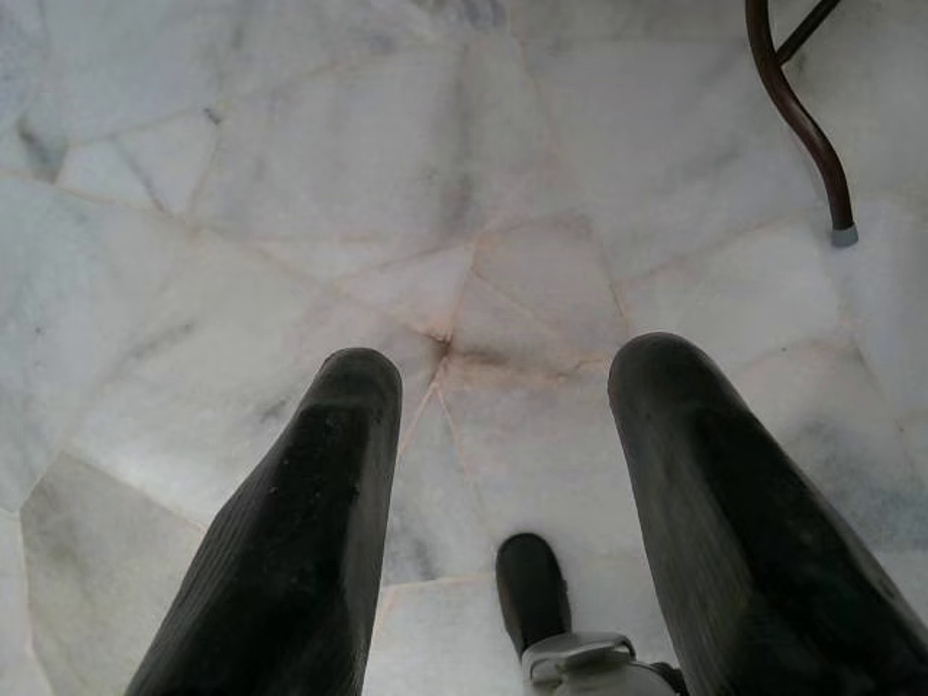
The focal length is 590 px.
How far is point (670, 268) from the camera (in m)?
0.723
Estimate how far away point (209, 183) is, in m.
0.778
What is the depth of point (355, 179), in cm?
76.5
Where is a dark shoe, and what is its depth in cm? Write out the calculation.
Position in the image: (529, 580)
Endpoints: (501, 601), (561, 578)
Span in pixels = sqrt((561 - 501)**2 + (601 - 578)**2) = 64 px
True span ~ 6.8 cm
Depth = focal length * true span / span in pixels = 590 * 6.8 / 64 = 62.7 cm
